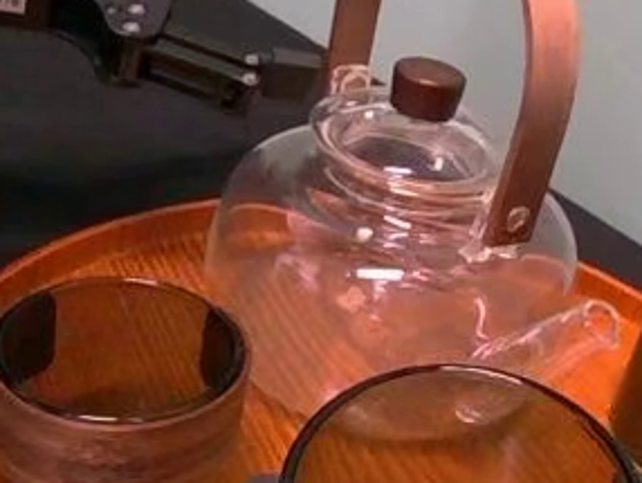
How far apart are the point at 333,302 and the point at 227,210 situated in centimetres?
6.0

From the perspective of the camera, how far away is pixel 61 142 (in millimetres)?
502

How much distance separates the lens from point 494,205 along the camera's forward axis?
0.282m

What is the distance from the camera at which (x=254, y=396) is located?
1.100ft

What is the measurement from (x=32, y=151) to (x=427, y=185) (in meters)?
0.268

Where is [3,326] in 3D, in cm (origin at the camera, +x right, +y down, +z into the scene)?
(-8.8, 2.4, 25.8)

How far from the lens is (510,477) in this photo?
195 millimetres

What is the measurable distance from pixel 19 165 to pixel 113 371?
0.708ft

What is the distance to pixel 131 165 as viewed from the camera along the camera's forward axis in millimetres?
493

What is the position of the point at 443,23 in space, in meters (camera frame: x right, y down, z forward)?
(0.090, -0.159, 0.639)

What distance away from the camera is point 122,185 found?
1.546 feet

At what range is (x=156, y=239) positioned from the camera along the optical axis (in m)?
0.413

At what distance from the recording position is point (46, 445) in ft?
0.749

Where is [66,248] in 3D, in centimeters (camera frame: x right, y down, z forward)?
(-10.5, 0.3, 38.2)

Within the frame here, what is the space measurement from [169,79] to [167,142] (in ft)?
0.642

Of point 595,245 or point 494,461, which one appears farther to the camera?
point 595,245

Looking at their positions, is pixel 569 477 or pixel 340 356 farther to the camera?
pixel 340 356

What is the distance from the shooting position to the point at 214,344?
0.279 meters

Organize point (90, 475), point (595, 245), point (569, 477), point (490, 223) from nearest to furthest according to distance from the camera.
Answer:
point (569, 477) → point (90, 475) → point (490, 223) → point (595, 245)

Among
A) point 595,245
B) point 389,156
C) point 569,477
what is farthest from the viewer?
point 595,245

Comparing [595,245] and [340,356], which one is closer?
[340,356]

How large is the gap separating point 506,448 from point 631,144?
1.231 ft

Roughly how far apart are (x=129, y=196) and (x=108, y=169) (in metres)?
0.030
